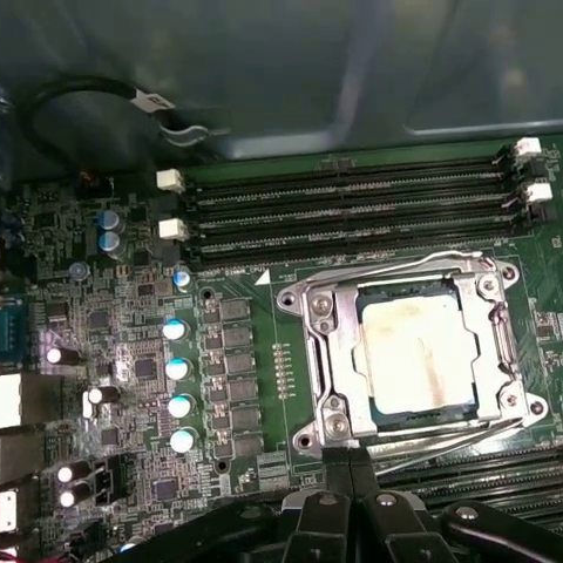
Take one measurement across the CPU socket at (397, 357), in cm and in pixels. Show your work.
Physical size ≈ 8.2 cm
Opposite edges: (310, 371), (513, 339)
Apparent size = sqrt((513 - 310)^2 + (371 - 339)^2) = 206 px
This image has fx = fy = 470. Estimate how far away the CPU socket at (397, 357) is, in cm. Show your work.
Distance from the camera = focal length * physical size / apparent size = 470 * 8.2 / 206 = 18.7 cm
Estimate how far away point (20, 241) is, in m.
0.185
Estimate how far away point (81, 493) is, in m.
0.160
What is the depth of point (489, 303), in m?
0.191
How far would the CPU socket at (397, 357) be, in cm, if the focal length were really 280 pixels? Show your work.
Distance from the camera = focal length * physical size / apparent size = 280 * 8.2 / 206 = 11.1 cm
